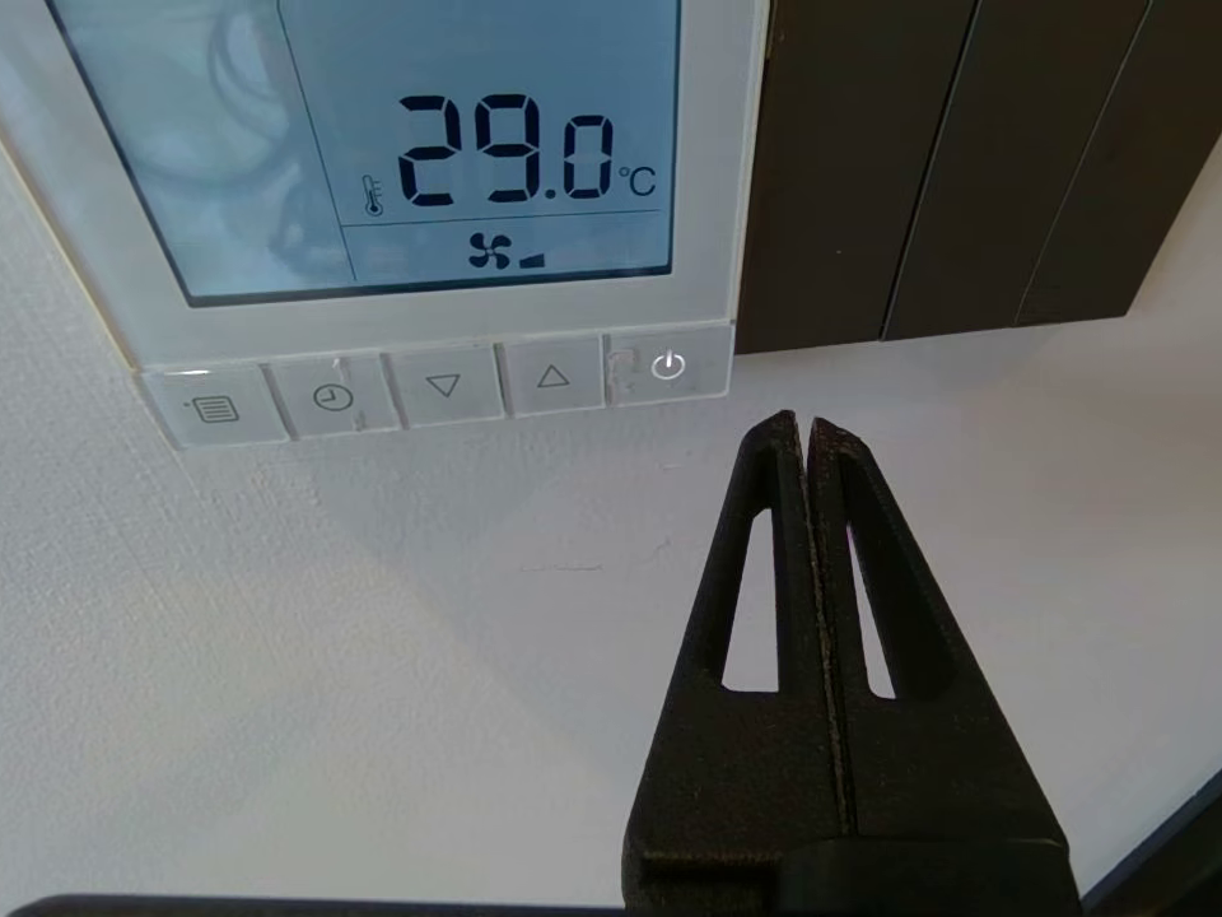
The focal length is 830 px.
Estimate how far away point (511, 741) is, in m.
0.236
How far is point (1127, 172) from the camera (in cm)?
14.3
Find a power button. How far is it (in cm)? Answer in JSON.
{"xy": [667, 366], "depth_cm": 14.0}
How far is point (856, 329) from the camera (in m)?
0.154
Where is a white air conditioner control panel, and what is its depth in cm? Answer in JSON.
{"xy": [736, 164], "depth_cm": 11.9}
